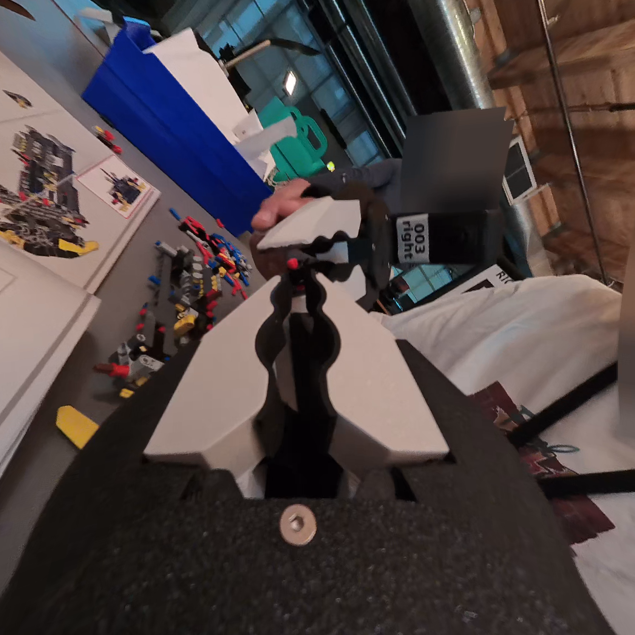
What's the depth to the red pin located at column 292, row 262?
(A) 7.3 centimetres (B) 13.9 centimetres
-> (B)
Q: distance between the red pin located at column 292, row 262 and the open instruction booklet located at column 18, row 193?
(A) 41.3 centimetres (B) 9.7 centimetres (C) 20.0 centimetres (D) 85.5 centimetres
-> (C)
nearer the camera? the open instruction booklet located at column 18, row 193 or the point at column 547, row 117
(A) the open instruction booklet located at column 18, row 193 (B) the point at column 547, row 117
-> (A)
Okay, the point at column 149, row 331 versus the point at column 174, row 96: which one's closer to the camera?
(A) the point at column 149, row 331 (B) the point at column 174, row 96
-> (A)
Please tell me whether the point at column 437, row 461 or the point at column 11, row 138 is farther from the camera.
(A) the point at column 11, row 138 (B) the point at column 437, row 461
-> (A)
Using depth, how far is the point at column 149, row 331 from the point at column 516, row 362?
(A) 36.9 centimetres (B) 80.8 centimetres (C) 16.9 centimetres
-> (A)
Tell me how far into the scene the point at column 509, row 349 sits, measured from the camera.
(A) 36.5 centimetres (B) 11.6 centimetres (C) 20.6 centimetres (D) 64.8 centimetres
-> (A)
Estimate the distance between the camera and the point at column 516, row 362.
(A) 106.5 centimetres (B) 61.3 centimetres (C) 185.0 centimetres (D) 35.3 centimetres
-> (D)
